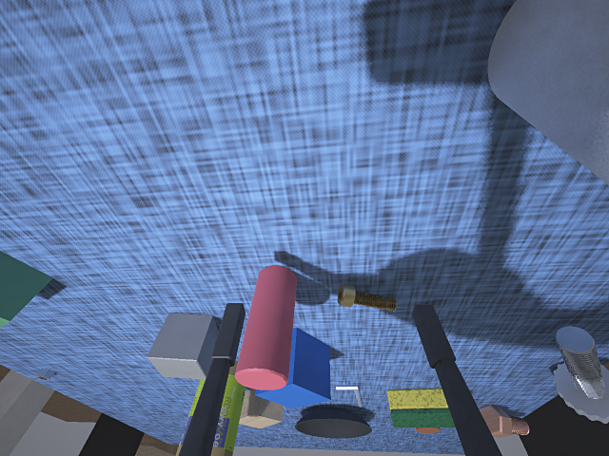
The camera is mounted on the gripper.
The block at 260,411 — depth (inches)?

The camera is 12.8 inches from the block at 260,411.

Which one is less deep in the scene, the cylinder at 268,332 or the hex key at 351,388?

That would be the cylinder.

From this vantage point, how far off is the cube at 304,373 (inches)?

Depth: 8.4 inches.

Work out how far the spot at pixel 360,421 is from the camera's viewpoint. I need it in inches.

Maybe 14.0 inches.

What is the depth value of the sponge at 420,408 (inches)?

11.9 inches.

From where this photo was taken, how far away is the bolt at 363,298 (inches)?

Somewhere near 7.2 inches.

